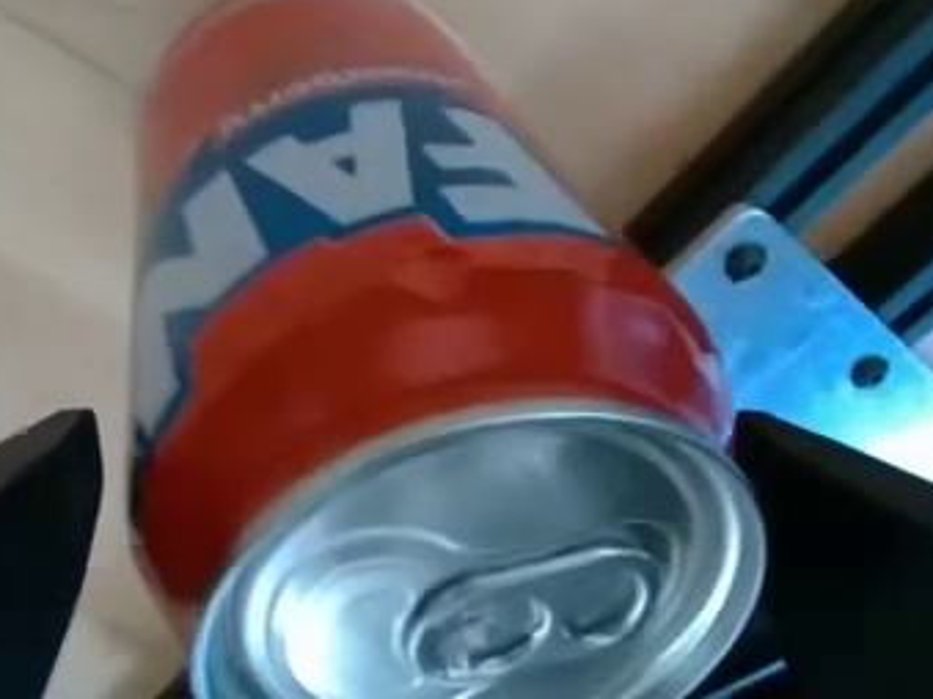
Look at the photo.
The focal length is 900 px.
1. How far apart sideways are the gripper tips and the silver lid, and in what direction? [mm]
4 millimetres right.
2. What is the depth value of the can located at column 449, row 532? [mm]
About 84 millimetres.
